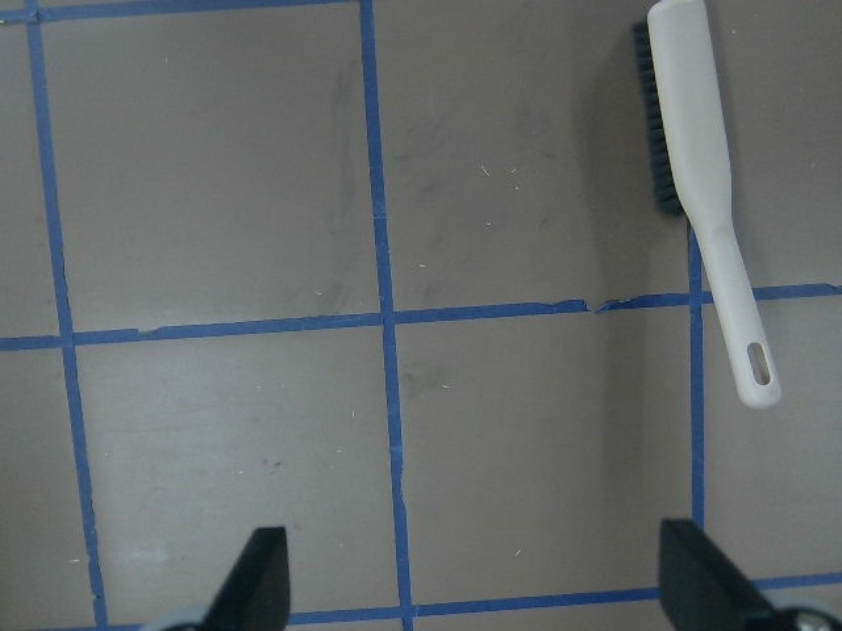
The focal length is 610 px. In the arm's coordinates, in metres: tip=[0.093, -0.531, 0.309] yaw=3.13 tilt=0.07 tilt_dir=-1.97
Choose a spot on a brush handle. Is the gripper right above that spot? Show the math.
Brush handle: at (753, 364)
Spot straight below the gripper: (432, 377)
Offset right in the image ≈ 0.205 m
Offset up in the image ≈ 0.014 m
Image right, in the arm's axes = (cos(yaw), sin(yaw)) = (cos(3.13), sin(3.13)) = (-1.000, 0.012)
Image up, in the arm's axes = (-sin(yaw), cos(yaw)) = (-0.012, -1.000)
Move = offset right * image right + offset up * image up = 0.205 * (-1.000, 0.012) + 0.014 * (-0.012, -1.000) = (-0.205, -0.012) m
New position = tip + move = (0.093, -0.531) + (-0.205, -0.012) = (-0.112, -0.543) m
Length of the move = sqrt((-0.205)^2 + (-0.012)^2) = 0.205 m
Lined up (within 0.02 m)? 0.205 >= 0.02, so no
